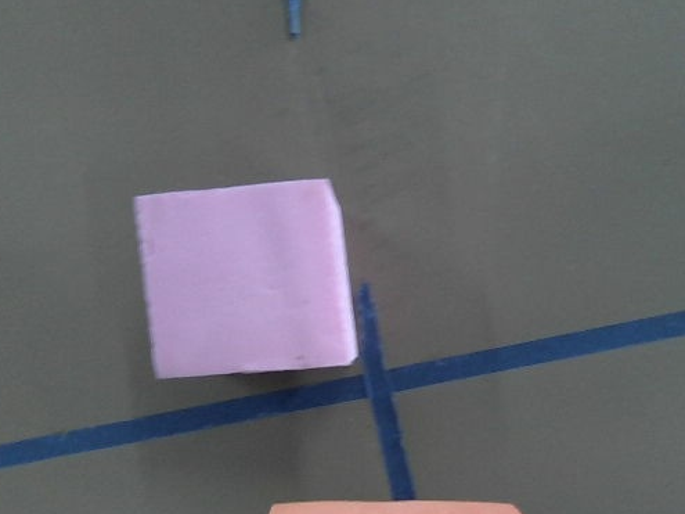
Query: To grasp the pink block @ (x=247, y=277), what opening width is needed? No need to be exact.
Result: 65 millimeters
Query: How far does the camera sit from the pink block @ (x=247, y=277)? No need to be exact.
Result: 204 millimeters
